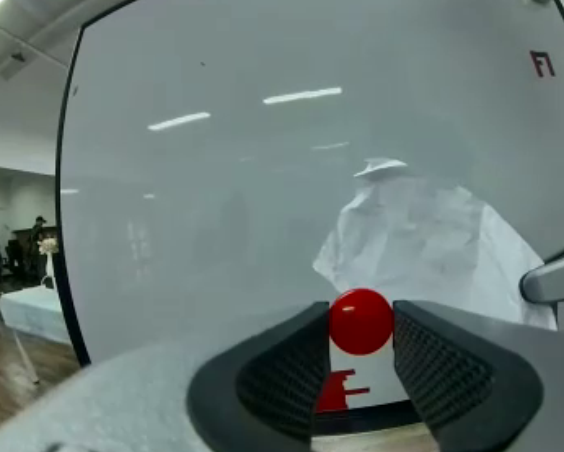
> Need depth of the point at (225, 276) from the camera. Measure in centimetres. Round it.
About 41 centimetres from the camera.
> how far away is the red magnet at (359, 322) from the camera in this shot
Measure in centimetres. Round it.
I'd estimate 11 centimetres.
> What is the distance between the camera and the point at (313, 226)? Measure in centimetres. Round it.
Roughly 37 centimetres from the viewpoint.
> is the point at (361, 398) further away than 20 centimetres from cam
yes
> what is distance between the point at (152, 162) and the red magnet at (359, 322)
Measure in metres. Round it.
approx 0.45 metres
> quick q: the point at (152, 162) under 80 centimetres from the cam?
yes
